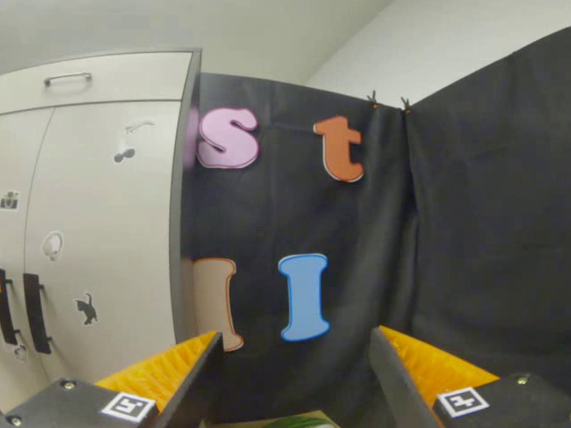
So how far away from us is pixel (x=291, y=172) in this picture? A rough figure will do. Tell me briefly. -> Close to 34 in.
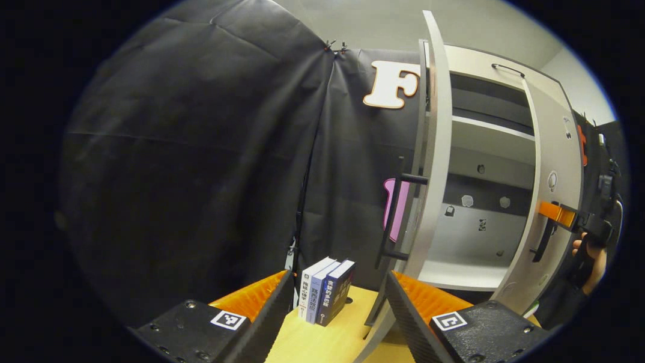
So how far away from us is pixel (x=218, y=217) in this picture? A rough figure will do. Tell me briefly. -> Close to 18 in.
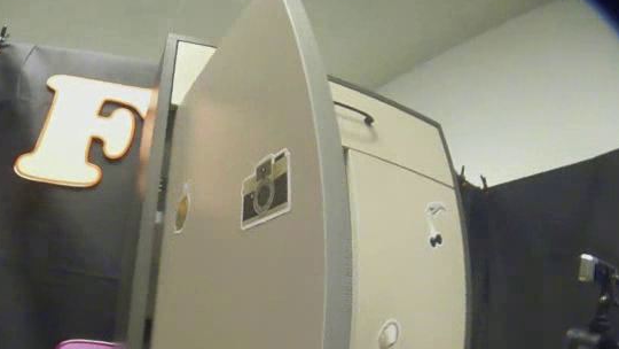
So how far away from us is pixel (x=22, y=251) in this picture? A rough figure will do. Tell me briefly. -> Close to 18 in.
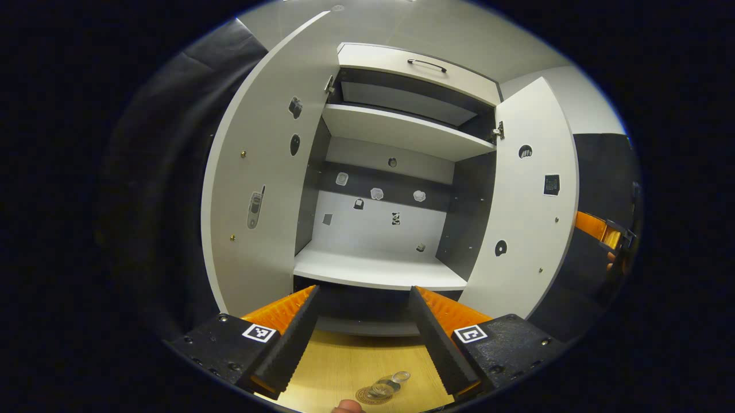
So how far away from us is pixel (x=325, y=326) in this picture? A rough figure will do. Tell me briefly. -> Close to 15 in.
